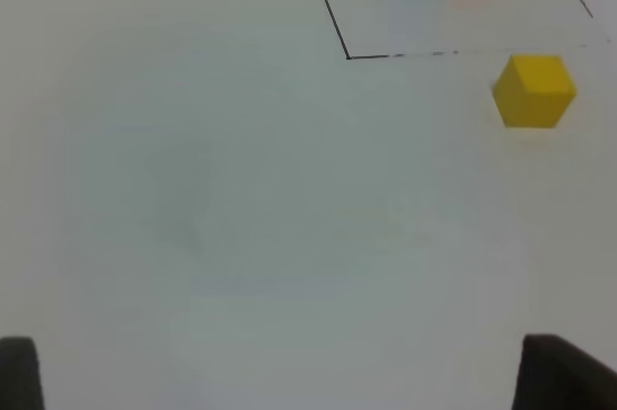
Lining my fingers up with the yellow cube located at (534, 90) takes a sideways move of 191mm right.
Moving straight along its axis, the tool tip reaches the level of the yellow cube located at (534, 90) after 382mm.
